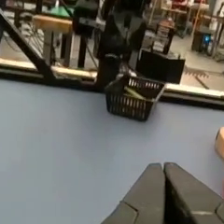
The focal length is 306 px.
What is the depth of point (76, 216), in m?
0.33
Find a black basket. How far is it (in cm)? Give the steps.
Position in the image: (135, 99)
Edge pixels: (106, 86), (154, 104)
Size in the image = √((154 − 106)² + (104 − 86)²) = 51 px
Physical size ≈ 10.9 cm
Depth = focal length × physical size / size in the image = 306 × 10.9 / 51 = 65.4 cm
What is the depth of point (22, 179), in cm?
37.3
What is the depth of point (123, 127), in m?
0.57
